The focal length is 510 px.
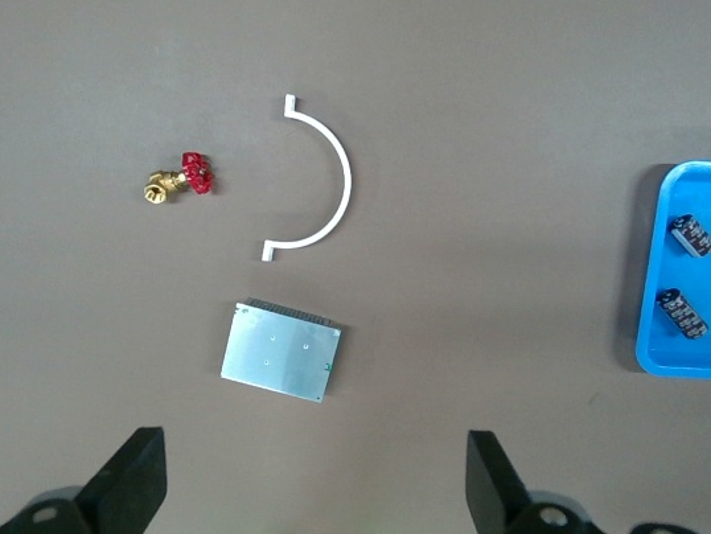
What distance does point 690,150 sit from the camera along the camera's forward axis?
2.028 feet

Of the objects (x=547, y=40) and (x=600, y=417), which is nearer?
(x=547, y=40)

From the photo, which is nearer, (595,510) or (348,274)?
(348,274)

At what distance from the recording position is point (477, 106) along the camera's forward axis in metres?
0.609

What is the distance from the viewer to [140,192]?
627 millimetres

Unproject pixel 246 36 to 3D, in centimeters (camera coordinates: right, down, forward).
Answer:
(-12.8, -27.1, 59.5)

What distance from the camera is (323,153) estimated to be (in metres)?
0.619

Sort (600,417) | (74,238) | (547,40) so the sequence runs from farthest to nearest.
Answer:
(600,417) > (74,238) > (547,40)

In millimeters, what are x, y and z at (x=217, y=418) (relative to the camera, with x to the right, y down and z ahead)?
(-184, 201, 678)

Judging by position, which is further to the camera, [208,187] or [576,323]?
[576,323]

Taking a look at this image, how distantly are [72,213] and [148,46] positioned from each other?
0.738 ft

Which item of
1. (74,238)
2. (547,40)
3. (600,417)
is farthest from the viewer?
(600,417)

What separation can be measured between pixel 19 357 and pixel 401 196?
1.775ft

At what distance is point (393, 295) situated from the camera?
0.649 metres

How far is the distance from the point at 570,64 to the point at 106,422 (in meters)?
0.742

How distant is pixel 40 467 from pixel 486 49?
79.5cm

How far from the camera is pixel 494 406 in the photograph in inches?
26.56

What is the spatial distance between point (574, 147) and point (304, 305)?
1.255 feet

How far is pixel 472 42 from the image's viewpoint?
0.597 meters

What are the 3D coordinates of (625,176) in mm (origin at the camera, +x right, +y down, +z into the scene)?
(328, -110, 624)

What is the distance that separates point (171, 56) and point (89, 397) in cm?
45.1

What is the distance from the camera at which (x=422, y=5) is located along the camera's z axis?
23.23 inches

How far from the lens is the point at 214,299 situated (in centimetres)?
65.0
